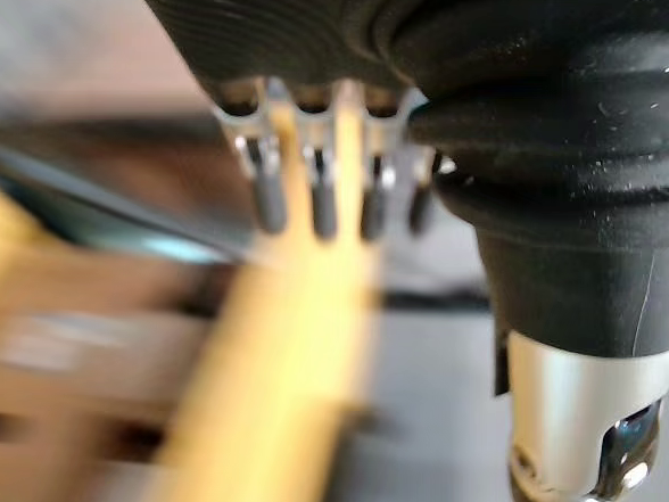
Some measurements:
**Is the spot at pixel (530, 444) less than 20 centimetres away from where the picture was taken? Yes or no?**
Yes

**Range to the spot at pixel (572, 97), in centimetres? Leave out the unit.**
4.7

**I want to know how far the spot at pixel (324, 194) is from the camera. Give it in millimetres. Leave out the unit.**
169

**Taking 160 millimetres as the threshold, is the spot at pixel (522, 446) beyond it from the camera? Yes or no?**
No

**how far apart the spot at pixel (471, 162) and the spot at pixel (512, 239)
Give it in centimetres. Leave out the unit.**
1.6

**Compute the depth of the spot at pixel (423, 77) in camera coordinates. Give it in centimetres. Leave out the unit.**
6.6

